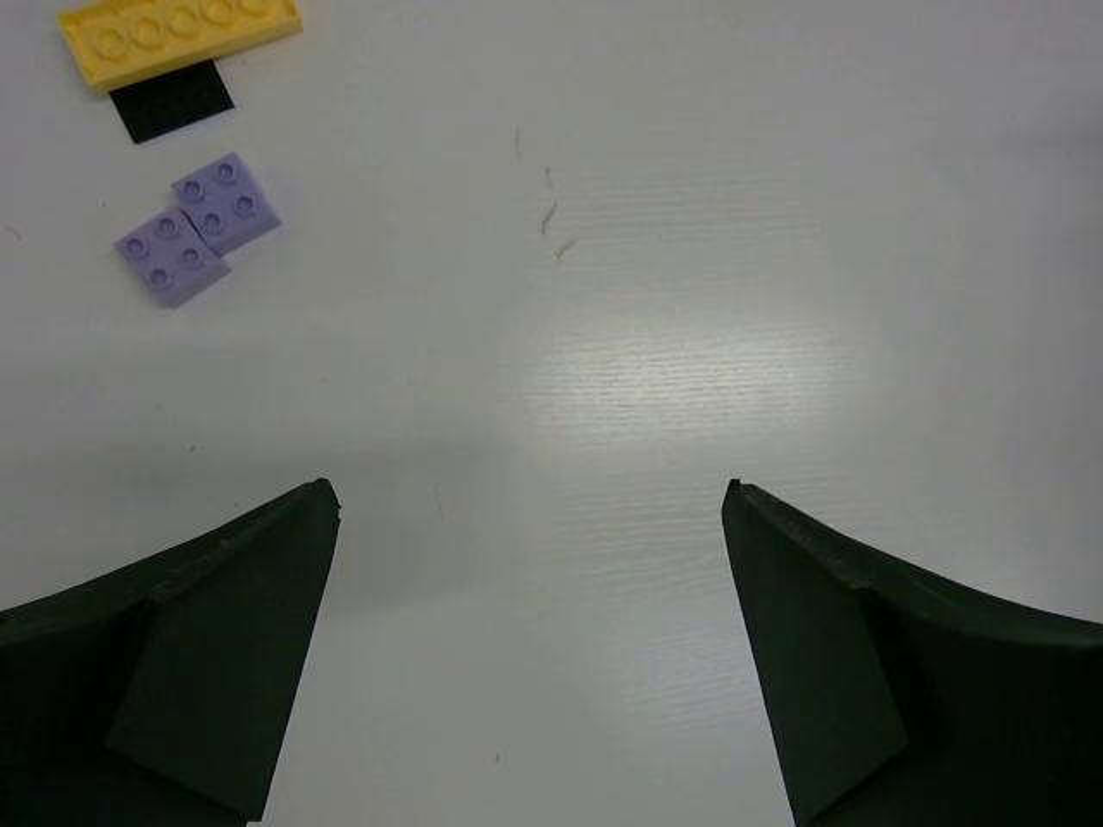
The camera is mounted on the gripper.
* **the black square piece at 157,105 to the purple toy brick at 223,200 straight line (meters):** 0.06
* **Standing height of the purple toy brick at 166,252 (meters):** 0.02
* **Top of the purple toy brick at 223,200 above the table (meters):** 0.02
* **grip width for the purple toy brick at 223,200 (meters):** 0.03
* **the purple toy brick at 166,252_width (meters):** 0.03
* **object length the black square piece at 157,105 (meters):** 0.05
